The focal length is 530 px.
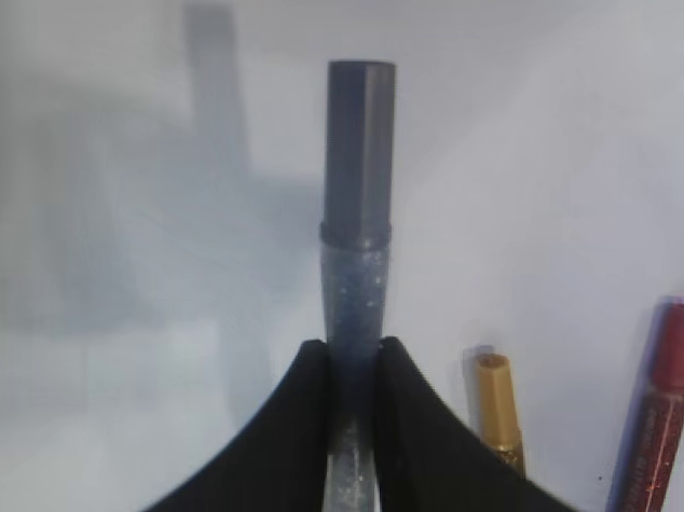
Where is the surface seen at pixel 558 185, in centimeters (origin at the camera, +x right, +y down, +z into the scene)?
(7.4, -2.4, 18.3)

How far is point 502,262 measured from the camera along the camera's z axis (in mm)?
186

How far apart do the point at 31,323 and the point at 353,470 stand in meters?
0.11

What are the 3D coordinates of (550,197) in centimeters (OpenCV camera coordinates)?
(7.2, -2.0, 18.3)

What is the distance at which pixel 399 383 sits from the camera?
97mm

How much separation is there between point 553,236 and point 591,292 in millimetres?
28

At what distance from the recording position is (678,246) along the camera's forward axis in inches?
7.80

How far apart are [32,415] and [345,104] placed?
0.478 ft

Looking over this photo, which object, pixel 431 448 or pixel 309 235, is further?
pixel 309 235

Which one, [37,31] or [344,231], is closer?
[344,231]

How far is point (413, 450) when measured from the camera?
0.253 ft

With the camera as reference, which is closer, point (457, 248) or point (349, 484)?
point (349, 484)

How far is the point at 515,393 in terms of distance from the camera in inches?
7.92

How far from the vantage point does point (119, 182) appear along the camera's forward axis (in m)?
0.16

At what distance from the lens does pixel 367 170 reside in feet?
0.31

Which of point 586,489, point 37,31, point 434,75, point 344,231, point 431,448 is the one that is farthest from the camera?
point 586,489

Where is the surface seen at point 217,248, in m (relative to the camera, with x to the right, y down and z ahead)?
(-0.039, -0.002, 0.166)

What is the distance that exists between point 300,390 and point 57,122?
0.11 meters

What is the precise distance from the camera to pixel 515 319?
0.19 metres

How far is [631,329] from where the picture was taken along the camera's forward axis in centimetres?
20.4

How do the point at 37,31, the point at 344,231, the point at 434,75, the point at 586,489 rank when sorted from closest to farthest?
the point at 344,231
the point at 37,31
the point at 434,75
the point at 586,489

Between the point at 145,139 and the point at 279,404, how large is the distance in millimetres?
99

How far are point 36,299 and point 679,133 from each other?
218 mm
